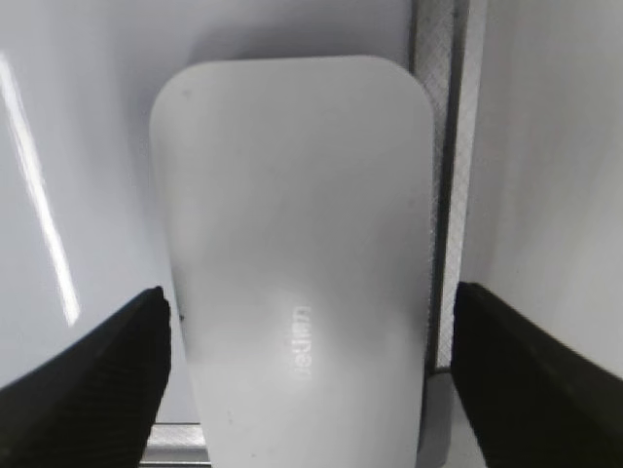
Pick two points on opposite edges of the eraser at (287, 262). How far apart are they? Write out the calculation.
True size ~ 6.4 cm
Opposite edges: (171, 262), (430, 262)
Size in the image = 430 - 171 = 259 px
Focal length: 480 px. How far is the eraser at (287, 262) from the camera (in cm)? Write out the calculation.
Depth = focal length * true size / size in the image = 480 * 6.4 / 259 = 11.9 cm
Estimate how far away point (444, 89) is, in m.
0.125
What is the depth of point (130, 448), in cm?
9.7
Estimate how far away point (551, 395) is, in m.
0.076
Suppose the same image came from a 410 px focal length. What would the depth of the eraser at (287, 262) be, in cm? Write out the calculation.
Depth = focal length * true size / size in the image = 410 * 6.4 / 259 = 10.1 cm
